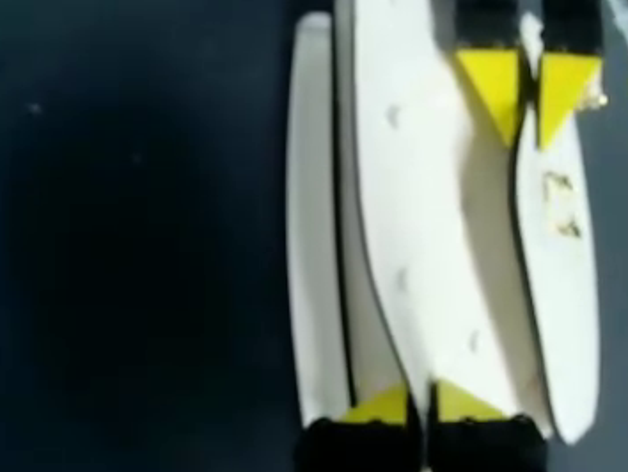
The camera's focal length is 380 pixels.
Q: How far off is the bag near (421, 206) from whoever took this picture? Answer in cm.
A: 10.7 cm
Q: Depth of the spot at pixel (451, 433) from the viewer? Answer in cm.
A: 7.4 cm
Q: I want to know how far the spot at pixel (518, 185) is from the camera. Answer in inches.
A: 4.3 in
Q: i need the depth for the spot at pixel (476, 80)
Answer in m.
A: 0.115 m
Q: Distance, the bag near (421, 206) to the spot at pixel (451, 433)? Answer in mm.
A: 64 mm
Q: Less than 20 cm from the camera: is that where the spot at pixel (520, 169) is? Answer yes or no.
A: Yes
